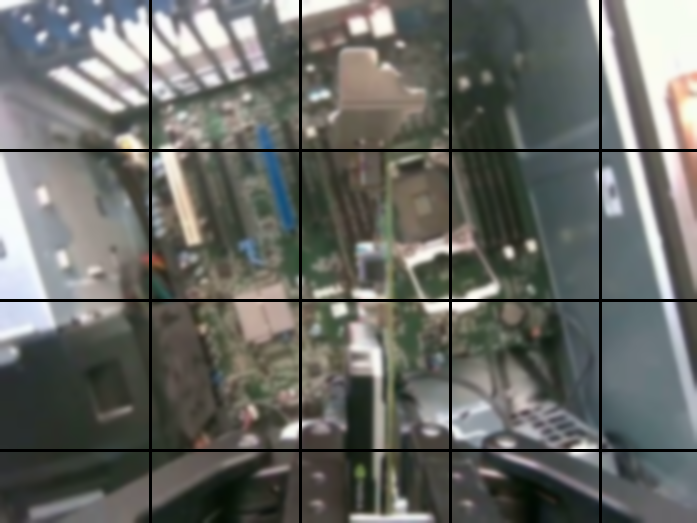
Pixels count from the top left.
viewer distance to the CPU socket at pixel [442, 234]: 37.6 cm
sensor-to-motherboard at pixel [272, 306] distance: 36.8 cm
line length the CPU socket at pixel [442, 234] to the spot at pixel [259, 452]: 30.8 cm
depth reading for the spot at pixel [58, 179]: 27.0 cm
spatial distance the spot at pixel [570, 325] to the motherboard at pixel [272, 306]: 25.6 cm
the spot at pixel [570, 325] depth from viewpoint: 36.6 cm
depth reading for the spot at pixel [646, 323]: 26.6 cm
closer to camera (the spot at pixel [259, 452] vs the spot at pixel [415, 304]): The spot at pixel [259, 452]
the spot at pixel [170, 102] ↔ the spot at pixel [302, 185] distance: 13.4 cm
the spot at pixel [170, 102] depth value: 36.7 cm
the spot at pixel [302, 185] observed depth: 37.1 cm
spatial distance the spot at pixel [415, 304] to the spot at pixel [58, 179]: 28.2 cm
